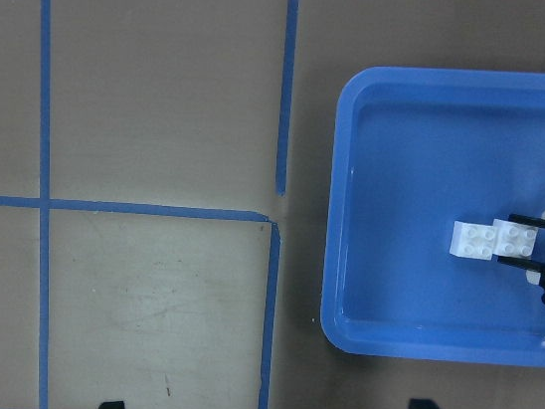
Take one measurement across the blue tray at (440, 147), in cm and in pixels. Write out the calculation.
Physical size ≈ 26.5 cm
Edges: (434, 358), (446, 70)
Size in the image = √((446 - 434)² + (358 - 70)²) = 288 px
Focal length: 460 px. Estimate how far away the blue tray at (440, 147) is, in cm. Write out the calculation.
Distance from the camera = focal length × physical size / size in the image = 460 × 26.5 / 288 = 42.3 cm
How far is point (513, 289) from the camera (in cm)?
45.5
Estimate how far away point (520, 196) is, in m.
0.443
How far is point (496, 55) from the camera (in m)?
0.429
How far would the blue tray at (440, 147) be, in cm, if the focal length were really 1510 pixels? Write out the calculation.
Distance from the camera = focal length × physical size / size in the image = 1510 × 26.5 / 288 = 138.9 cm
